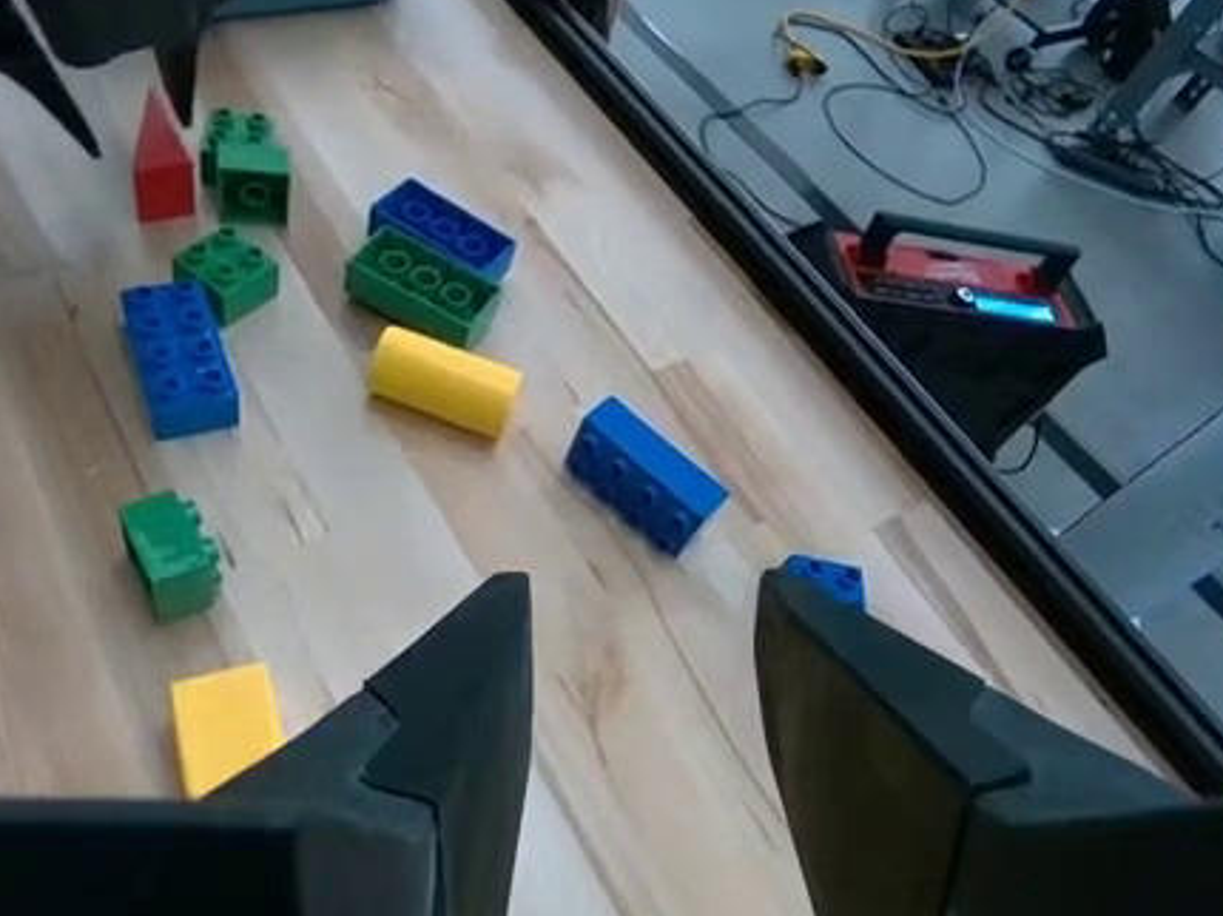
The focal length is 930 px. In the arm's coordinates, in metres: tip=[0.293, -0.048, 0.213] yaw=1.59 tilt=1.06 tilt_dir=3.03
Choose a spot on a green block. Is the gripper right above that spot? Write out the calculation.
Green block: pixel (413, 285)
Spot straight below the gripper: below the image
Offset right in the image ≈ -0.030 m
Offset up in the image ≈ 0.267 m
Image right, in the arm's axes = (cos(yaw), sin(yaw)) = (cos(1.59), sin(1.59)) = (-0.019, 1.000)
Image up, in the arm's axes = (-sin(yaw), cos(yaw)) = (-1.000, -0.019)
Move = offset right × image right + offset up × image up = -0.030 × (-0.019, 1.000) + 0.267 × (-1.000, -0.019) = (-0.266, -0.035) m
New position = tip + move = (0.293, -0.048) + (-0.266, -0.035) = (0.027, -0.083) m
Distance to move = √((-0.266)² + (-0.035)²) = 0.268 m
Lined up (within 0.02 m)? 0.268 ≥ 0.02, so no
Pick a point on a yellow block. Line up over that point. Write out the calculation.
Yellow block: pixel (428, 376)
Spot straight below the gripper: below the image
Offset right in the image ≈ -0.019 m
Offset up in the image ≈ 0.211 m
Image right, in the arm's axes = (cos(yaw), sin(yaw)) = (cos(1.59), sin(1.59)) = (-0.019, 1.000)
Image up, in the arm's axes = (-sin(yaw), cos(yaw)) = (-1.000, -0.019)
Move = offset right × image right + offset up × image up = -0.019 × (-0.019, 1.000) + 0.211 × (-1.000, -0.019) = (-0.211, -0.023) m
New position = tip + move = (0.293, -0.048) + (-0.211, -0.023) = (0.082, -0.071) m
Distance to move = √((-0.211)² + (-0.023)²) = 0.212 m
Lined up before the move (within 0.02 m)? 0.212 ≥ 0.02, so no
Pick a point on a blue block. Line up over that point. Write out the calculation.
Blue block: pixel (629, 465)
Spot straight below the gripper: below the image
Offset right in the image ≈ 0.064 m
Offset up in the image ≈ 0.179 m
Image right, in the arm's axes = (cos(yaw), sin(yaw)) = (cos(1.59), sin(1.59)) = (-0.019, 1.000)
Image up, in the arm's axes = (-sin(yaw), cos(yaw)) = (-1.000, -0.019)
Move = offset right × image right + offset up × image up = 0.064 × (-0.019, 1.000) + 0.179 × (-1.000, -0.019) = (-0.180, 0.061) m
New position = tip + move = (0.293, -0.048) + (-0.180, 0.061) = (0.113, 0.013) m
Distance to move = √((-0.180)² + 0.061²) = 0.190 m
Lined up before the move (within 0.02 m)? 0.190 ≥ 0.02, so no
